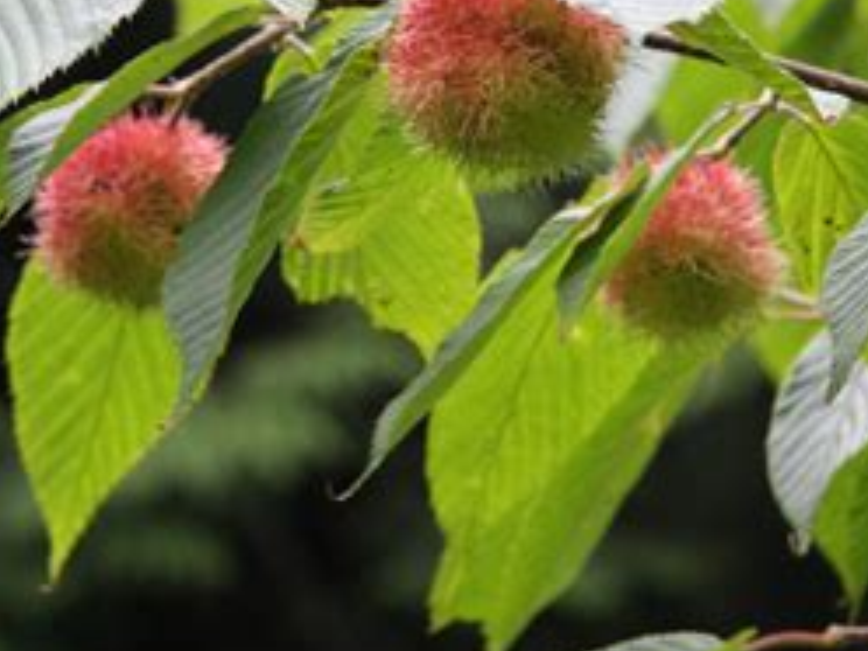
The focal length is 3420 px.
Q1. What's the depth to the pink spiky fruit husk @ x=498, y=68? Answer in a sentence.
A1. The distance from the camera to the pink spiky fruit husk @ x=498, y=68 is 23.2 in.

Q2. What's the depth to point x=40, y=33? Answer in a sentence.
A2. The distance from the camera to point x=40, y=33 is 22.0 in.

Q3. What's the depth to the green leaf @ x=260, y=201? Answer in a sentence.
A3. The distance from the camera to the green leaf @ x=260, y=201 is 22.8 in.

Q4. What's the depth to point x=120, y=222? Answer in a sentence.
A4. The distance from the camera to point x=120, y=222 is 25.5 in.

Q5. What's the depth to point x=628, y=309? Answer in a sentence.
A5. The distance from the camera to point x=628, y=309 is 26.1 in.

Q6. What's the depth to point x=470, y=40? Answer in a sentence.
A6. The distance from the camera to point x=470, y=40 is 23.3 in.

